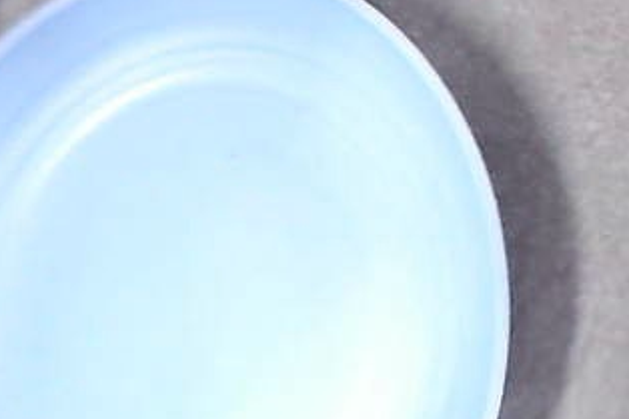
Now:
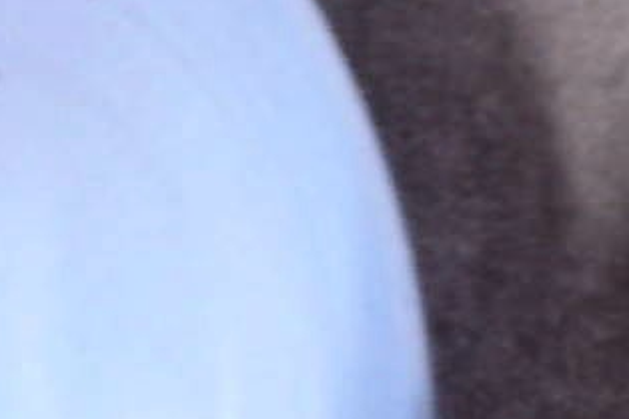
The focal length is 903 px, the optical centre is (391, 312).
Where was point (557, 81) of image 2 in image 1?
[559, 145]
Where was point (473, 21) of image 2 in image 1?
[514, 118]
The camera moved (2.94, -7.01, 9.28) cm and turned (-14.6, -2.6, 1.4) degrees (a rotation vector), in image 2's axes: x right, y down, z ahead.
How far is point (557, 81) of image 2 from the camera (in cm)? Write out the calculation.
In image 1: (559, 145)
Lens distortion: small
Corrected for the turn = (559, 145) rotated by (14.6, 2.6, -1.4) degrees = (611, -119)
Disparity in y = -119 - 81 = -200 px
Pixels from centre = -119 - 312 = -431 px
Depth = (focal length × move down - pixels from centre × move ahead) / disparity = (903 × (-7.01) - (-431) × 9.28) / (-200) = (-6330.03 - (-3999.68)) / (-200) = -2330.35 / (-200) = 11.7 cm
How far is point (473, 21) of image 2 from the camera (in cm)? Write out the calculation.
In image 1: (514, 118)
Lens distortion: small
Corrected for the turn = (514, 118) rotated by (14.6, 2.6, -1.4) degrees = (562, -149)
Disparity in y = -149 - 21 = -170 px
Pixels from centre = -149 - 312 = -461 px
Depth = (focal length × move down - pixels from centre × move ahead) / disparity = (903 × (-7.01) - (-461) × 9.28) / (-170) = (-6330.03 - (-4278.08)) / (-170) = -2051.95 / (-170) = 12.1 cm
